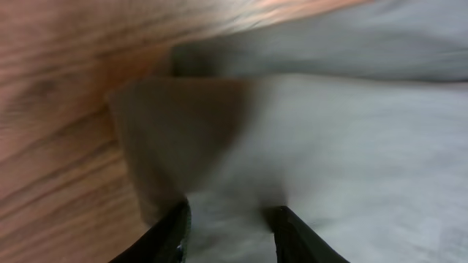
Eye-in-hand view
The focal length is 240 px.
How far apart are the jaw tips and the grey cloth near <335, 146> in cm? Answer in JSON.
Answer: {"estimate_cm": 6.6}
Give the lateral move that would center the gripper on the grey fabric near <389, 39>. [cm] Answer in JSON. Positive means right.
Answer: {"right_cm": 7.4}
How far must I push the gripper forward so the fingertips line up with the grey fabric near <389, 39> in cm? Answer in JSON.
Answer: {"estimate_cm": 4.8}
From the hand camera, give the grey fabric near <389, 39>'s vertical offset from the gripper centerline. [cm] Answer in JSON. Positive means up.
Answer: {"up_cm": 6.3}
